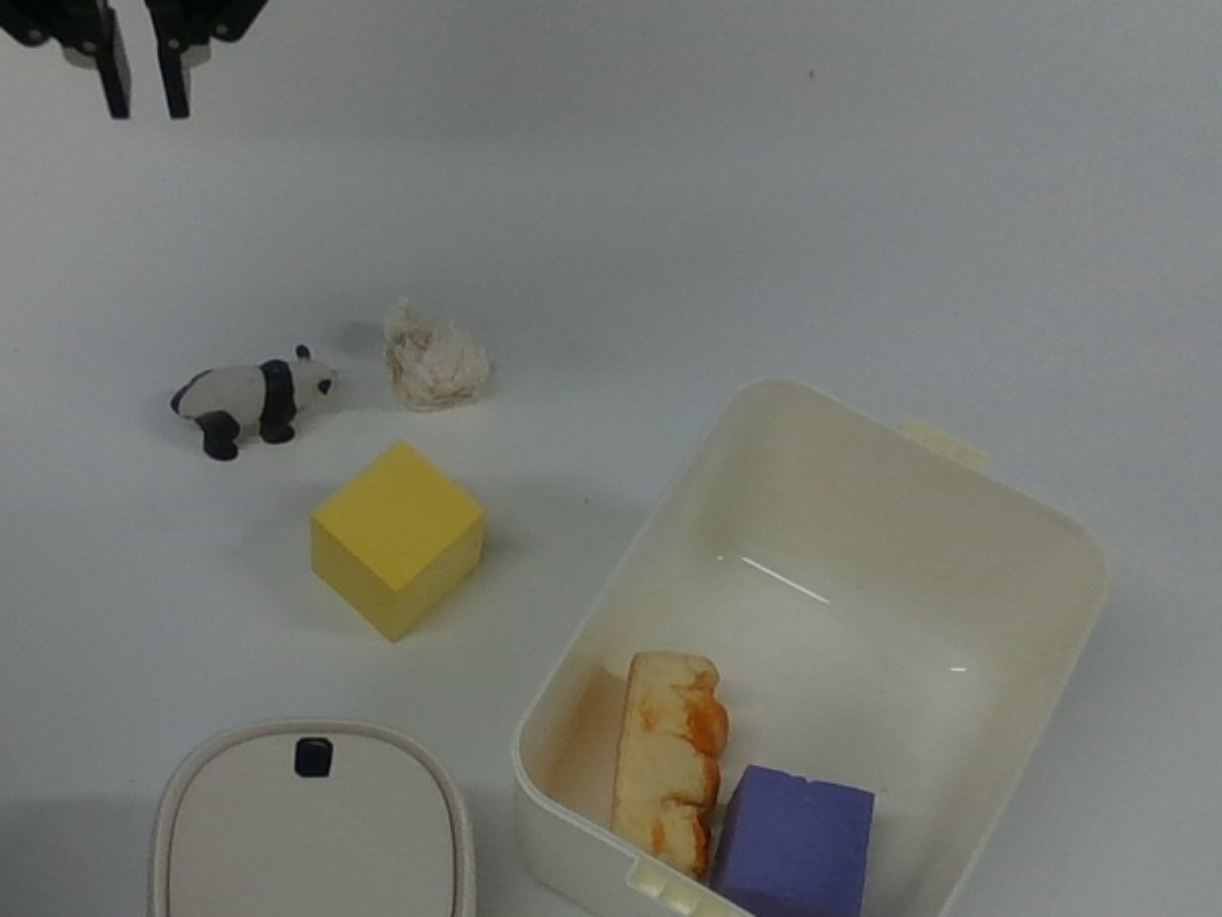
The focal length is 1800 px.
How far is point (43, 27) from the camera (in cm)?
63.5
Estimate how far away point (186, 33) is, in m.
0.64
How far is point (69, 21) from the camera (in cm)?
63.2
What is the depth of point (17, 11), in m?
0.63
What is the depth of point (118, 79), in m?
0.67
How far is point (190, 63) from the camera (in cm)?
66.1
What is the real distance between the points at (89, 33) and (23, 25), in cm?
2.3
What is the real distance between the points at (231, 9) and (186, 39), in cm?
2.3
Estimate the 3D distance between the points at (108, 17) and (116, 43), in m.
0.01
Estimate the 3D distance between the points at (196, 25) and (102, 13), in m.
0.04
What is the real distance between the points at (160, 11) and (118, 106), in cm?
6.2
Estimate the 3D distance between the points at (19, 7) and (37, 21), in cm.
0.9
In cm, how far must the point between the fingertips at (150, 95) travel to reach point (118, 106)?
1.7
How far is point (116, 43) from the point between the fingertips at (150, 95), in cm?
2.6
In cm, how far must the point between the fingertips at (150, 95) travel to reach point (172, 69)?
3.1
